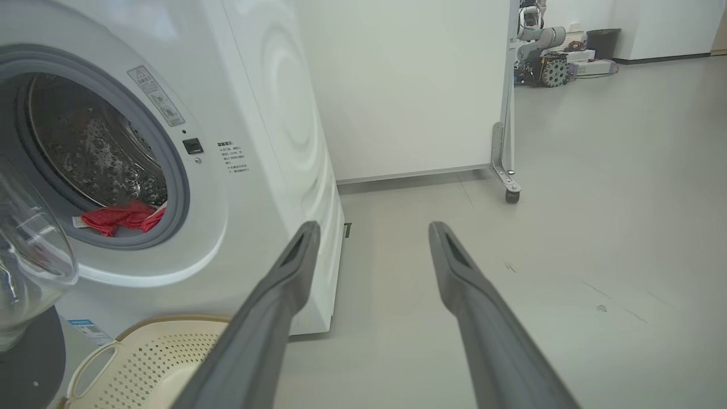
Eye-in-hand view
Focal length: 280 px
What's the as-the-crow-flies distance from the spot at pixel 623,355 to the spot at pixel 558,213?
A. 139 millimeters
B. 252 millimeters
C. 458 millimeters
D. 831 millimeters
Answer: C
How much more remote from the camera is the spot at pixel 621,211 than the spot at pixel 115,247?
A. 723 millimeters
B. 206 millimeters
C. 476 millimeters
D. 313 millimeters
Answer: D
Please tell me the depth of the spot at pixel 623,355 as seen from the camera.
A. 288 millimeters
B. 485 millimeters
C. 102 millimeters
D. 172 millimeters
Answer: B
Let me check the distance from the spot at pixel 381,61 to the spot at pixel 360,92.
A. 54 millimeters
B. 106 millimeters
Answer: B
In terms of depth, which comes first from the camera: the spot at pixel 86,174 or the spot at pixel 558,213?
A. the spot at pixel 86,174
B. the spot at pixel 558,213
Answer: A
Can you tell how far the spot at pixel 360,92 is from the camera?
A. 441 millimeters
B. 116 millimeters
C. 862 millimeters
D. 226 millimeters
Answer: C
